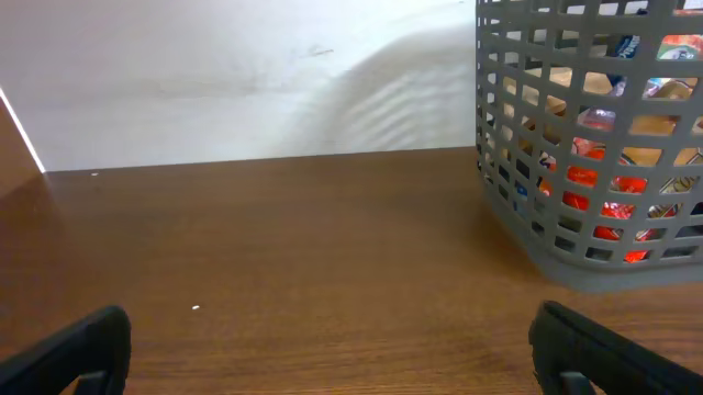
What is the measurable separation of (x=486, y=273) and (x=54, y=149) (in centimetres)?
72.0

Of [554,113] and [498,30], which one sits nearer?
[554,113]

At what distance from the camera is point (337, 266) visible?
374mm

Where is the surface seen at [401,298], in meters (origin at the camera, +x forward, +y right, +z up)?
(0.330, 0.045, -0.093)

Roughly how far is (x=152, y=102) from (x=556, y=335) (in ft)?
2.13

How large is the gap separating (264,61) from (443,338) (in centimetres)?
46.9

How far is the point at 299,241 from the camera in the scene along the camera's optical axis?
0.41 meters

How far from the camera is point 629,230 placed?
268 millimetres

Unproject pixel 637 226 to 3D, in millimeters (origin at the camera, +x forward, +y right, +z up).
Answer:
(265, 214, -21)

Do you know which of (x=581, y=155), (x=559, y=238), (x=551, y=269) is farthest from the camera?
(x=551, y=269)

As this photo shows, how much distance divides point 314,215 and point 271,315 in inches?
6.49

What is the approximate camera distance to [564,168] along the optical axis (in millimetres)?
271

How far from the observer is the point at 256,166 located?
1.985 feet

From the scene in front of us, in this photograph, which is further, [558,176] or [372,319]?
[372,319]

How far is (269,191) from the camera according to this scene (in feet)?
1.72

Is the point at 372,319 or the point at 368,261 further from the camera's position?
the point at 368,261

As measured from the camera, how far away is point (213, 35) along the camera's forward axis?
0.53 metres

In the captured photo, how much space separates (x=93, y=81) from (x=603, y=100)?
673mm

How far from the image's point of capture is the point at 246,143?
2.023 ft

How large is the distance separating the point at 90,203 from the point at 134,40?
254 mm

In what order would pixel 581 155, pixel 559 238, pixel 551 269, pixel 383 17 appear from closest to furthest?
1. pixel 581 155
2. pixel 559 238
3. pixel 551 269
4. pixel 383 17

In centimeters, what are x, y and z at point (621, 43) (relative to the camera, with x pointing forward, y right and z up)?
(21.3, 16.2, 9.4)

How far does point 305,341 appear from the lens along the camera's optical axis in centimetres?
29.6
